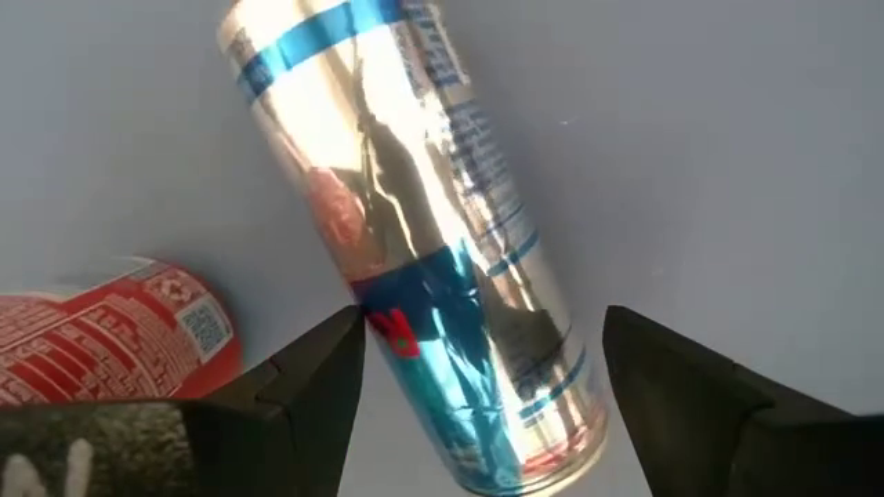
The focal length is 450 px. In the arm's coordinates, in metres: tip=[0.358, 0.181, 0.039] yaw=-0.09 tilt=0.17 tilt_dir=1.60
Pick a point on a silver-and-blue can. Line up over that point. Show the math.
Silver-and-blue can: pixel (413, 236)
Going straight down, the gripper lands at: (489, 326)
Error right in the image ≈ -0.016 m
Error up in the image ≈ 0.025 m
Image right, in the arm's axes = (cos(yaw), sin(yaw)) = (cos(-0.09), sin(-0.09)) = (0.996, -0.090)
Image up, in the arm's axes = (-sin(yaw), cos(yaw)) = (0.090, 0.996)
Move = error right · image right + error up · image up = -0.016 · (0.996, -0.090) + 0.025 · (0.090, 0.996) = (-0.014, 0.026) m
New position = tip + move = (0.358, 0.181) + (-0.014, 0.026) = (0.344, 0.207) m
Length of the move = √((-0.014)² + 0.026²) = 0.030 m
Lined up before the move (within 0.02 m)? 0.030 ≥ 0.02, so no
